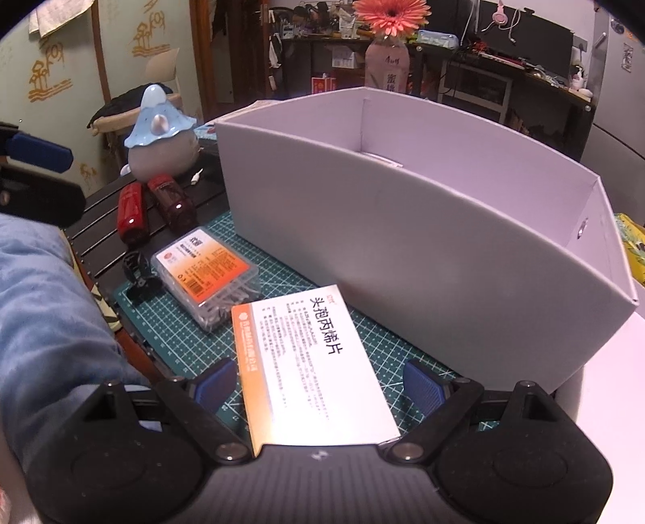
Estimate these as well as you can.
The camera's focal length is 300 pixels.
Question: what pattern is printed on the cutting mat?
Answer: White grid lines

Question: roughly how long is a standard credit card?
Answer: A standard credit card is about 8.6 cm long.

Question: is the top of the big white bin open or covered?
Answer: It's open at the top.

Question: In terms of depth, which comes first from the camera: the big white open box near [444, 250] or the white medicine box near [311, 363]?
Answer: big white open box

Question: Along the viewing direction, how far away is the green cutting mat near [194, 355]? (in cm)
Answer: 19.1

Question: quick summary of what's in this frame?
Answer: A gripper's view of a cluttered table in a room, with a large white bin, a medicine box and a clear plastic case on a green mat.

Question: Give me the range from the camera to the spot at pixel [277, 353]. (in cm)
Answer: 16.9

